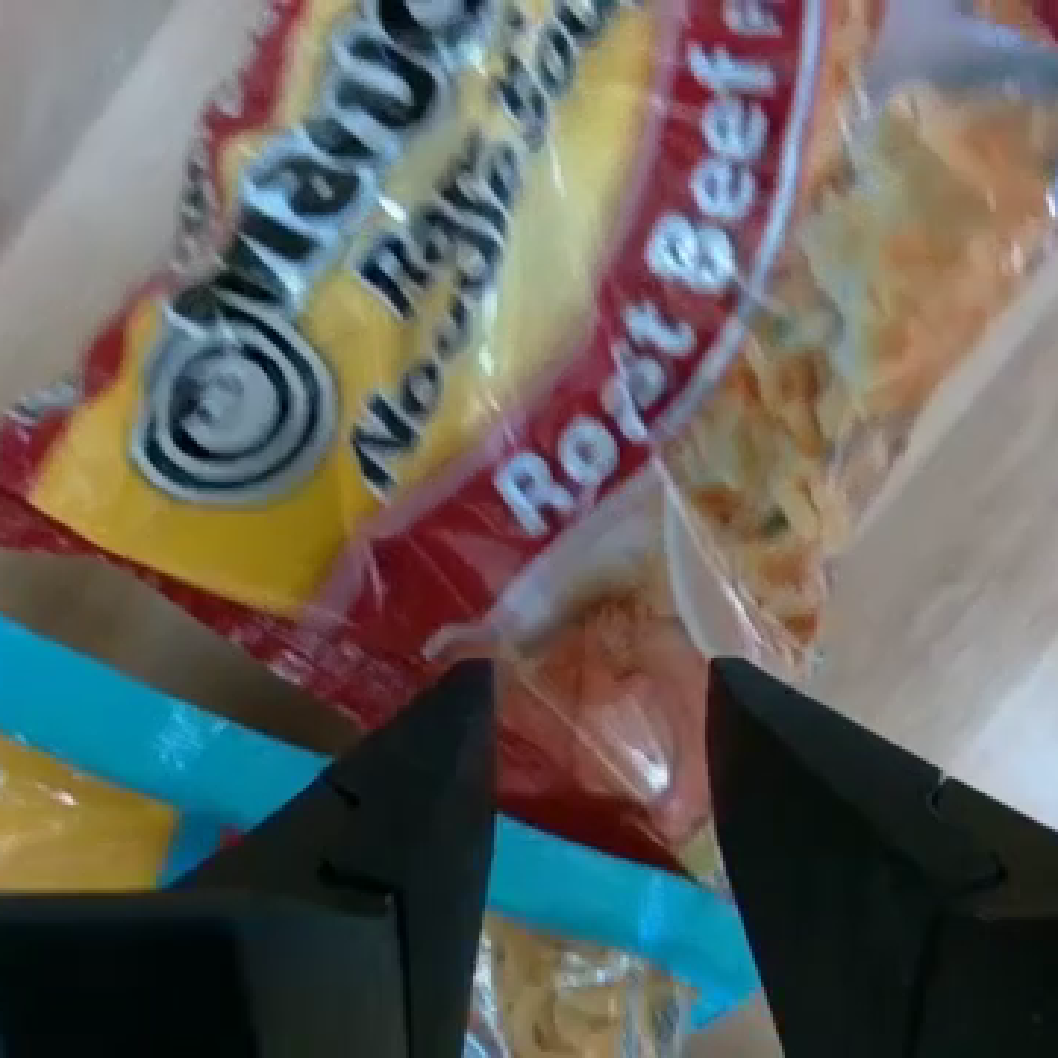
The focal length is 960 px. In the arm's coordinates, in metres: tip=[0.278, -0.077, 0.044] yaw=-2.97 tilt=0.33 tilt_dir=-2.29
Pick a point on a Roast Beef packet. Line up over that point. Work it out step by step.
Roast Beef packet: at (445, 354)
Going straight down, the gripper lands at: (595, 701)
Error right in the picture ≈ -0.018 m
Error up in the picture ≈ 0.039 m
Picture right, in the arm's axes = (cos(yaw), sin(yaw)) = (cos(-2.97), sin(-2.97)) = (-0.985, -0.171)
Picture up, in the arm's axes = (-sin(yaw), cos(yaw)) = (0.171, -0.985)
Move = error right · picture right + error up · picture up = -0.018 · (-0.985, -0.171) + 0.039 · (0.171, -0.985) = (0.024, -0.035) m
Goal = tip + move = (0.278, -0.077) + (0.024, -0.035) = (0.302, -0.112) m
Distance to move = √(0.024² + (-0.035)²) = 0.042 m
Lined up before the move (within 0.02 m)? 0.042 ≥ 0.02, so no
